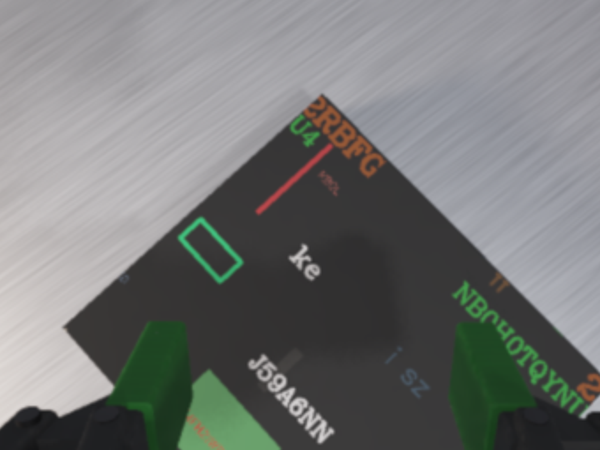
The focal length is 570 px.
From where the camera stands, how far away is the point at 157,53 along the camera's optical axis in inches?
10.63

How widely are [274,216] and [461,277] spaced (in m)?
0.08

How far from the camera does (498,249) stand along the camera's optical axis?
25.1 centimetres

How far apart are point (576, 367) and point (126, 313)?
0.17m

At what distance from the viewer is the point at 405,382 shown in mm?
214

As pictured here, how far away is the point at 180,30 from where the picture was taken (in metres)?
0.27

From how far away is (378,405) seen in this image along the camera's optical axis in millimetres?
213

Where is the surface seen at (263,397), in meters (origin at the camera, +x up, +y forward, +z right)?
(-0.065, 0.214, -0.014)

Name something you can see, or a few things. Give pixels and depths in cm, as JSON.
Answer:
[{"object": "box", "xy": [329, 353], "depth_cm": 21.6}]

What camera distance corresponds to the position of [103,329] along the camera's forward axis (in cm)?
22.0

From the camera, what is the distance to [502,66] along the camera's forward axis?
266mm

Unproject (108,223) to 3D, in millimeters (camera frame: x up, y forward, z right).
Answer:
(1, 256, -85)

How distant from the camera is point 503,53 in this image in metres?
0.27
